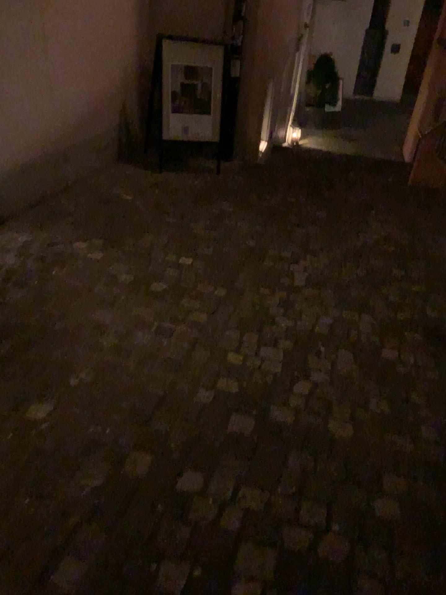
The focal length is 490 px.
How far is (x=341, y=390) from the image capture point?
207cm

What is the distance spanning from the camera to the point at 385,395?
6.73 feet

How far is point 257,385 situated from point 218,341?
1.18 feet

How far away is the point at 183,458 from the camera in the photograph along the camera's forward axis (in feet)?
5.54

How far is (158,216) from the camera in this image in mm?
3627

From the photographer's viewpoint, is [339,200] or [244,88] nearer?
[339,200]

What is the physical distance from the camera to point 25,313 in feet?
7.68

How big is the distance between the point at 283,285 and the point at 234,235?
0.76 m

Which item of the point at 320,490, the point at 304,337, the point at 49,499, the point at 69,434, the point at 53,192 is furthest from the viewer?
the point at 53,192

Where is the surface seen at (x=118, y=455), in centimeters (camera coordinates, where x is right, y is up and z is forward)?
(-35, -55, 166)

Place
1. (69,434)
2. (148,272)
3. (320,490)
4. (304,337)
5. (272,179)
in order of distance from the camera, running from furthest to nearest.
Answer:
1. (272,179)
2. (148,272)
3. (304,337)
4. (69,434)
5. (320,490)

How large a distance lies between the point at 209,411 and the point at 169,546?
578mm

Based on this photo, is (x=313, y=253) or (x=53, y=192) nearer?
(x=313, y=253)

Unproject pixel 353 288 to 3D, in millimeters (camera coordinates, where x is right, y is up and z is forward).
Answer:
(780, 17, 2938)

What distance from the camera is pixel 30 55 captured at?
309 centimetres

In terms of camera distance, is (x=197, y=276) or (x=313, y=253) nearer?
(x=197, y=276)

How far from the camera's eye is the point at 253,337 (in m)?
2.38

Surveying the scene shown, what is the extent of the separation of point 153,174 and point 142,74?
41.2 inches

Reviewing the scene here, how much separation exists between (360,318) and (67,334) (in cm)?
149

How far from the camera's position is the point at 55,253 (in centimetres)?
291

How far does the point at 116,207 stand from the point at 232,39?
7.17 ft

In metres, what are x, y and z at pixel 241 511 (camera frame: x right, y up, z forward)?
(0.06, -0.67, 1.50)

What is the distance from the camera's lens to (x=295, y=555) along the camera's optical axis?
140 cm
